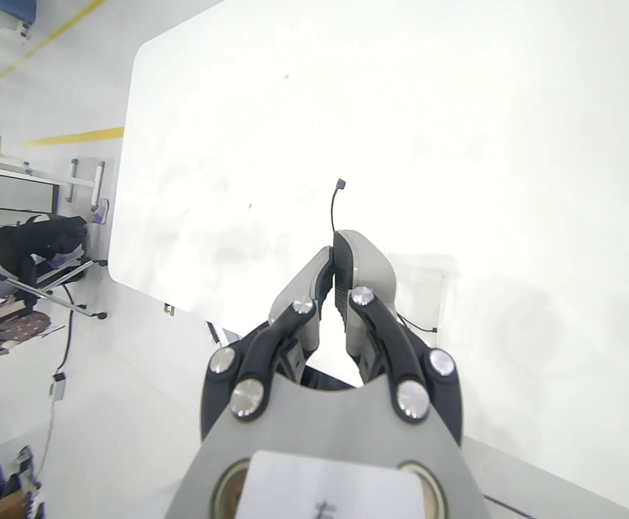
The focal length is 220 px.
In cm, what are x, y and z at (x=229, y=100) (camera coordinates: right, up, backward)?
(-18.4, 25.2, -38.7)

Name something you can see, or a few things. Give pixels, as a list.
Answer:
- zip tie [332, 211]

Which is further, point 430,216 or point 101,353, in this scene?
point 101,353

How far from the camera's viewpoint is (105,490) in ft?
6.025

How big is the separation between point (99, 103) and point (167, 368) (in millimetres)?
2622

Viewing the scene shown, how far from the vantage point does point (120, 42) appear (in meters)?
2.030

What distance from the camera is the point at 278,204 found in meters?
0.330

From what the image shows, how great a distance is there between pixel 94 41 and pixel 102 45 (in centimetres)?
25.9

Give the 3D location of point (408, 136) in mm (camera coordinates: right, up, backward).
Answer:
(86, 122, -250)

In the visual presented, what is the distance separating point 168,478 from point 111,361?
1089 mm

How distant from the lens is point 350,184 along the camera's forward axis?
28.0cm

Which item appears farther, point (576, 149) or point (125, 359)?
point (125, 359)

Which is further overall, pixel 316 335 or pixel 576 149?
pixel 576 149

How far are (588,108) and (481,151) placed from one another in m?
0.080

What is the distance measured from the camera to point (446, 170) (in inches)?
9.11

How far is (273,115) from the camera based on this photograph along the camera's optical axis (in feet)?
1.116

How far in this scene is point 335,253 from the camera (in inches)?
4.65

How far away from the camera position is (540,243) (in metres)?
0.196
